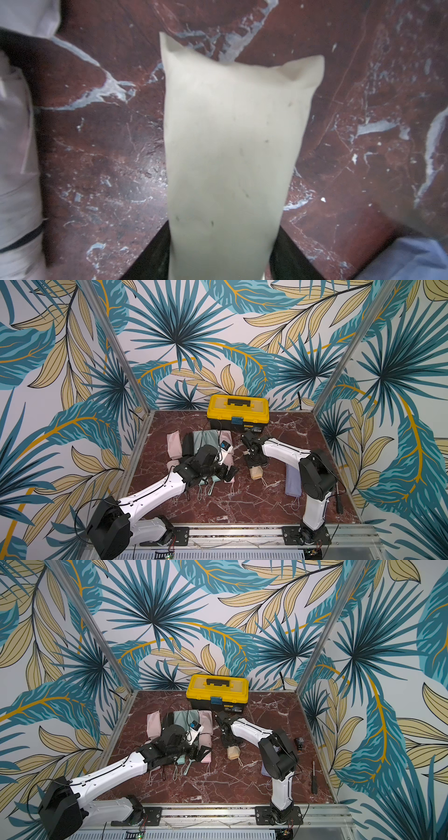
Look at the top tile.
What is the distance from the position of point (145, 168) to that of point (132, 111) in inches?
1.44

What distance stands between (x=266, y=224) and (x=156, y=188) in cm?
7.9

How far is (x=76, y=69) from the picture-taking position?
0.295 feet

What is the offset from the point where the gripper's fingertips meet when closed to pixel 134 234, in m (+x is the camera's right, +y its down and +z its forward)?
(-0.069, 0.021, 0.030)

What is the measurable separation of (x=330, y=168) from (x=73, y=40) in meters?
0.191

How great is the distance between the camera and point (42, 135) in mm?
97

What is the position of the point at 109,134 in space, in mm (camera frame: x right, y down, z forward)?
(-72, -2, 102)

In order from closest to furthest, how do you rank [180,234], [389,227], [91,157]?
[180,234], [91,157], [389,227]

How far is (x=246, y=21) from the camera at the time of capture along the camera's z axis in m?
0.093

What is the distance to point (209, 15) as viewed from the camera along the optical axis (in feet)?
0.294

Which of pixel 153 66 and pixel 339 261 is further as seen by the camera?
pixel 339 261

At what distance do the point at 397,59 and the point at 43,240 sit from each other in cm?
28.4

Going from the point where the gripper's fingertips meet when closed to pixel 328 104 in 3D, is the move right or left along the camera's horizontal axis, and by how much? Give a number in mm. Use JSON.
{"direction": "right", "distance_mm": 77}

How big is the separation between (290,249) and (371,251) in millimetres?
171

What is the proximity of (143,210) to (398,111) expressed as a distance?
20.8 cm

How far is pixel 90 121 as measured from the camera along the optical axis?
98 mm

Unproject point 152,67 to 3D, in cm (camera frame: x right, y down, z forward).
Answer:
(-4.1, -3.9, 9.4)

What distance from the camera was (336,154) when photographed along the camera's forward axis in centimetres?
12.5

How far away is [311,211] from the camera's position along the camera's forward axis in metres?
0.138

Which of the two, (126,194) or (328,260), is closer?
(126,194)

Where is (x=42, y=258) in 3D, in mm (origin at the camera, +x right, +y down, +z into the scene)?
(-129, 82, 113)

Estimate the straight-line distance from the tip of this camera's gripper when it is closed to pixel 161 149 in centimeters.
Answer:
6.1

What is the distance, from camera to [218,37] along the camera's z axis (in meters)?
0.093

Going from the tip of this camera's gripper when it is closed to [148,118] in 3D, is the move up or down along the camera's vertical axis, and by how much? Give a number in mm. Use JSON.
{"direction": "up", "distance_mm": 62}

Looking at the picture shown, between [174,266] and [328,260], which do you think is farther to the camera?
[328,260]

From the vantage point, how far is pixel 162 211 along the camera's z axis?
0.400 ft

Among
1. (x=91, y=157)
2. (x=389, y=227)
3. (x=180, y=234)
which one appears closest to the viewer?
(x=180, y=234)
